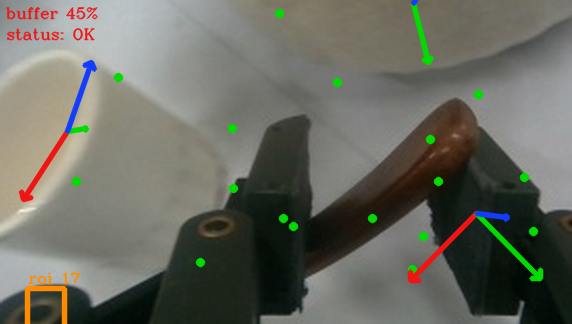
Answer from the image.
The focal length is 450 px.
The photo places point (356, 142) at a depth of 165 mm.
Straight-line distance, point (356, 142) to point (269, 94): 49 mm.
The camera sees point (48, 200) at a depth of 126 mm.
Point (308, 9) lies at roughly 117 mm from the camera.
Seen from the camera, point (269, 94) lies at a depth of 193 mm.
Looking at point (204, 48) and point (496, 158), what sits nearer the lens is point (496, 158).
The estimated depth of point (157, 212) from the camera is 156 mm.
